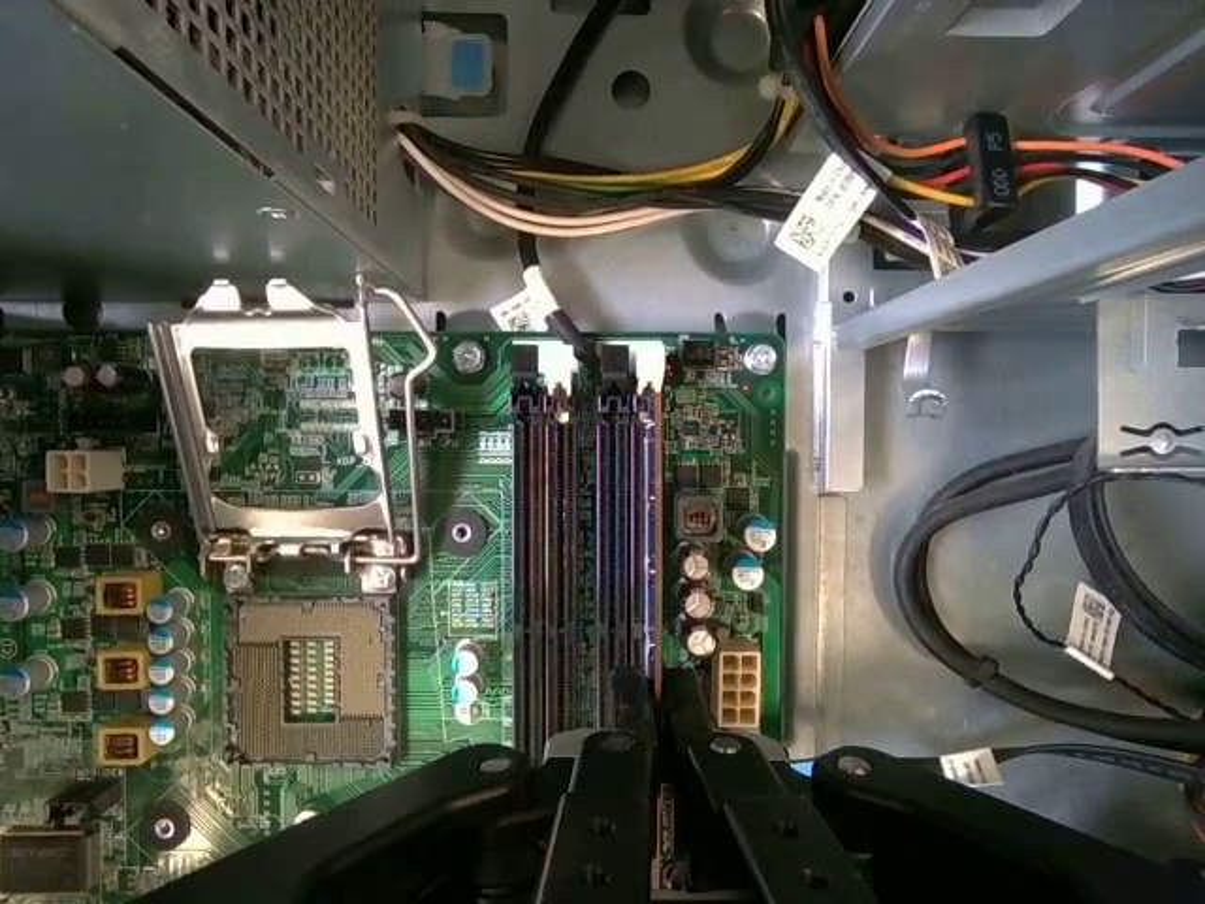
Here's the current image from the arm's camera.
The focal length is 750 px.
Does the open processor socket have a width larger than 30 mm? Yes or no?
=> yes
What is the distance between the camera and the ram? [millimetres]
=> 172
